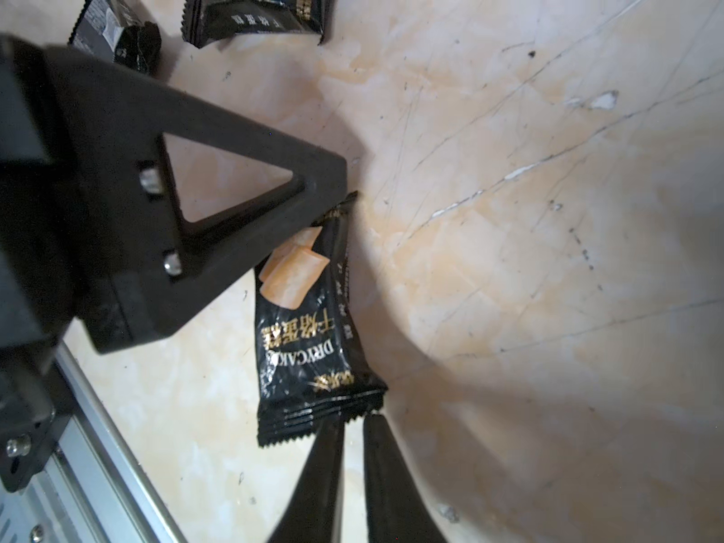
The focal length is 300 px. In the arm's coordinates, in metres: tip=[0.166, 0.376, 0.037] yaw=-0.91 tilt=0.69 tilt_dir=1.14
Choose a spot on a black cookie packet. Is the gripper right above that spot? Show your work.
Black cookie packet: pixel (308, 338)
Spot straight below the gripper: (375, 414)
Offset right in the image ~ -0.019 m
Offset up in the image ~ 0.028 m
Image right, in the arm's axes = (cos(yaw), sin(yaw)) = (cos(-0.91), sin(-0.91)) = (0.614, -0.790)
Image up, in the arm's axes = (-sin(yaw), cos(yaw)) = (0.790, 0.614)
Move = offset right * image right + offset up * image up = -0.019 * (0.614, -0.790) + 0.028 * (0.790, 0.614) = (0.010, 0.032) m
New position = tip + move = (0.166, 0.376) + (0.010, 0.032) = (0.176, 0.408) m
Length of the move = sqrt(0.010**2 + 0.032**2) = 0.034 m
Lined up (within 0.02 m)? 0.034 >= 0.02, so no
